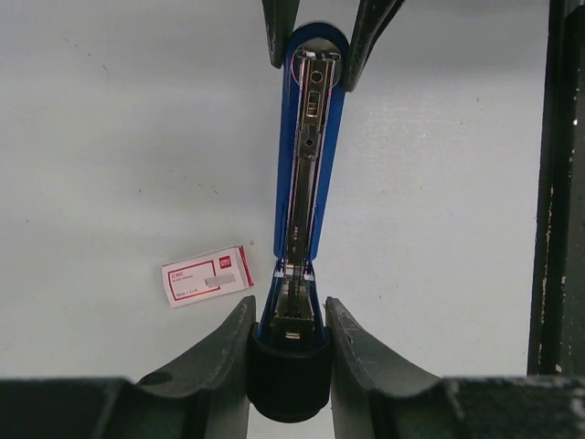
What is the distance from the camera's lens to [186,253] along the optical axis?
32.5 cm

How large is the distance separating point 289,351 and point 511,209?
0.955 ft

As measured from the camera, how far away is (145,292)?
0.33m

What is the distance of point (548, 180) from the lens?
0.999 feet

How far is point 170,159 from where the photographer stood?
32.1cm

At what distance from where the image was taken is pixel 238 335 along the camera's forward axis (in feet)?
0.30

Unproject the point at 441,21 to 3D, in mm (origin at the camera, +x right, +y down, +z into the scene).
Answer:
(123, -169, 297)

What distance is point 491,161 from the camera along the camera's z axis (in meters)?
0.30

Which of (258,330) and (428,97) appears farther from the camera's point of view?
(428,97)

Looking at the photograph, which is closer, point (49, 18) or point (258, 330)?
point (258, 330)

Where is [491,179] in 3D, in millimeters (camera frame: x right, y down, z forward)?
(168, -37, 304)

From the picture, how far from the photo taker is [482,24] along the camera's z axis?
0.30m

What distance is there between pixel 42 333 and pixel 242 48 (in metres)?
0.32

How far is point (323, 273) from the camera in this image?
0.32 m

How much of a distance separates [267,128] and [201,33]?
10.2 centimetres

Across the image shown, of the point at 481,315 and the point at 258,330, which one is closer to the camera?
the point at 258,330

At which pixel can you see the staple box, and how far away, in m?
(207, 275), 0.307 m

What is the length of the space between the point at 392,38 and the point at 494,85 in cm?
9.4
